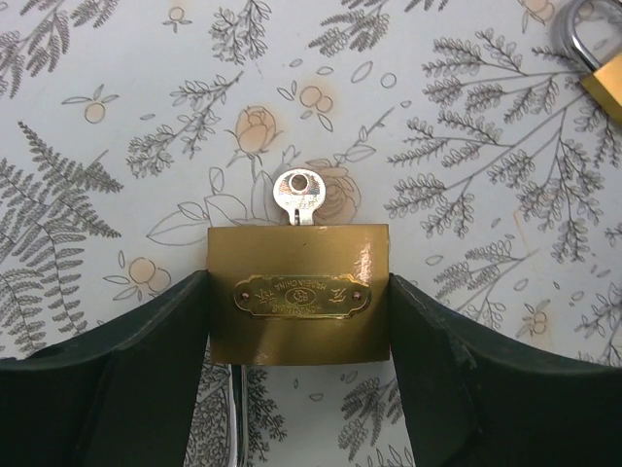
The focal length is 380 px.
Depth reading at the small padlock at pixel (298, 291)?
0.135 m

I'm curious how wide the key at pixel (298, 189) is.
0.019 m

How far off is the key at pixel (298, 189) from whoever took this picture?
0.149 m

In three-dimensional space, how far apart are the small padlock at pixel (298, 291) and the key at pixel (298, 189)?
0.040 m

